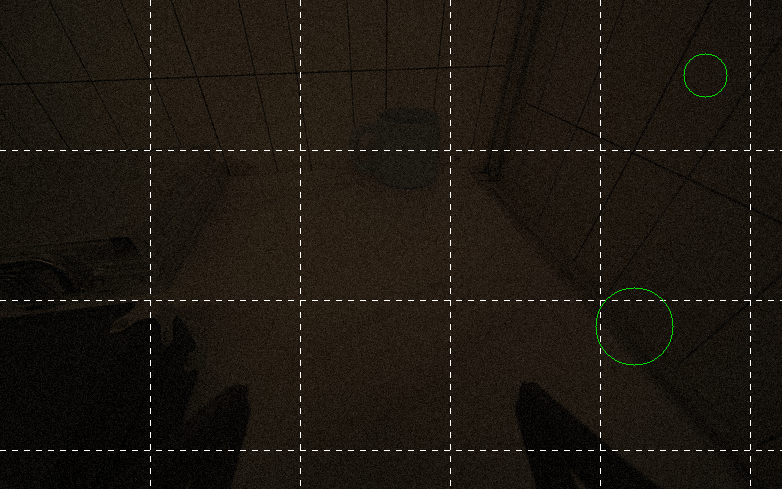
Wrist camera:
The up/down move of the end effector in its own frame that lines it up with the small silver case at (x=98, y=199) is 0.5 cm up.
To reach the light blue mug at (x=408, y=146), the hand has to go right.
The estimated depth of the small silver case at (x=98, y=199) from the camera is 26.7 cm.
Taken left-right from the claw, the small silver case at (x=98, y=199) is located 28.0 cm to the left.
